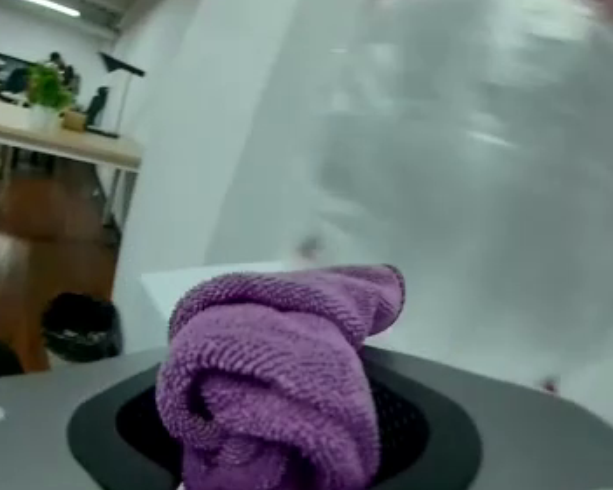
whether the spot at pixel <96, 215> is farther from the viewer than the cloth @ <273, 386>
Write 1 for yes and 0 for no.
1
